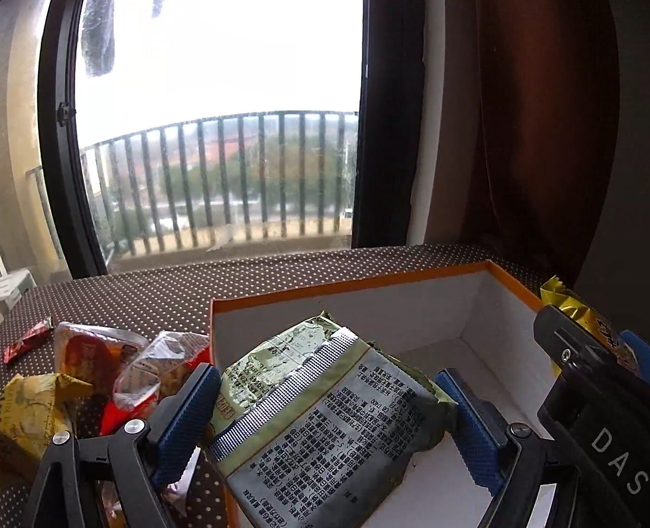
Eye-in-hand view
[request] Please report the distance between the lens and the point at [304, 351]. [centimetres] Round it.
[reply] The camera is 10cm from the point at [304, 351].
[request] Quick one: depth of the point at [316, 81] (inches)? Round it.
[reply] 22in from the camera.
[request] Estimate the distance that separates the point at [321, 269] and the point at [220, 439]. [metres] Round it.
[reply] Estimated: 0.44m.
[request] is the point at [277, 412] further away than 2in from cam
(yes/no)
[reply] yes
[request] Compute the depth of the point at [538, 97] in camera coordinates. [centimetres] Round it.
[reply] Roughly 35cm from the viewpoint.
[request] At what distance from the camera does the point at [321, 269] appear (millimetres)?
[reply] Depth: 512mm.
